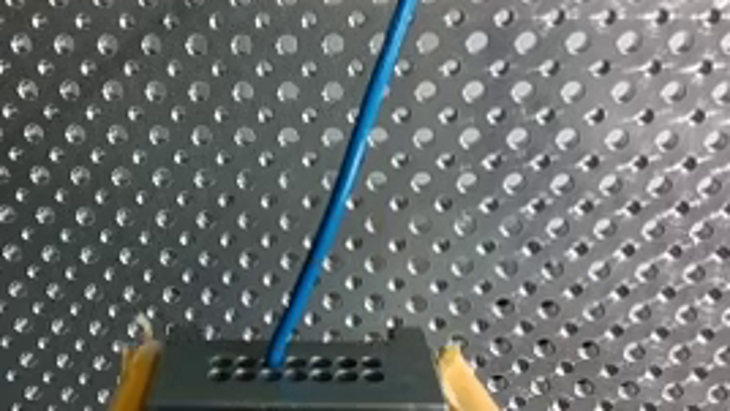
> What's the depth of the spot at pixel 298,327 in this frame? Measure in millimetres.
401 millimetres
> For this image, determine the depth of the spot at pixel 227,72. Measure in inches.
14.3 inches
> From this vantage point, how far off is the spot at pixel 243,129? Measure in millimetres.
370 millimetres
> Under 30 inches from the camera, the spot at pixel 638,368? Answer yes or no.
yes
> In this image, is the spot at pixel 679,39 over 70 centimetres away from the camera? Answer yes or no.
no
